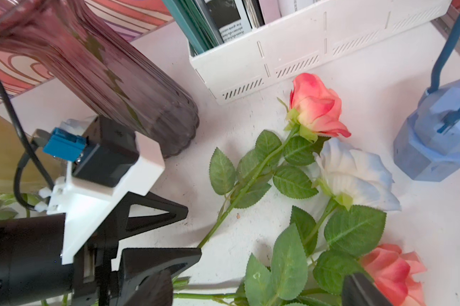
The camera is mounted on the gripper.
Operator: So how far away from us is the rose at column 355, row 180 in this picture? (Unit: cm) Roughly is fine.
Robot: It's roughly 22 cm from the lens.
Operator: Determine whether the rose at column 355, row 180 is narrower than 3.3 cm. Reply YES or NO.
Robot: NO.
